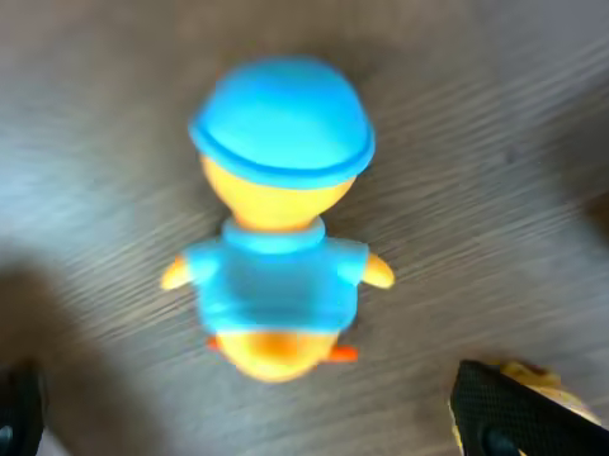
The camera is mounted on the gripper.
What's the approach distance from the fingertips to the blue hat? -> 4 cm more.
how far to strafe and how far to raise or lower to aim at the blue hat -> 1 cm right and 5 cm up to line up with the blue hat.
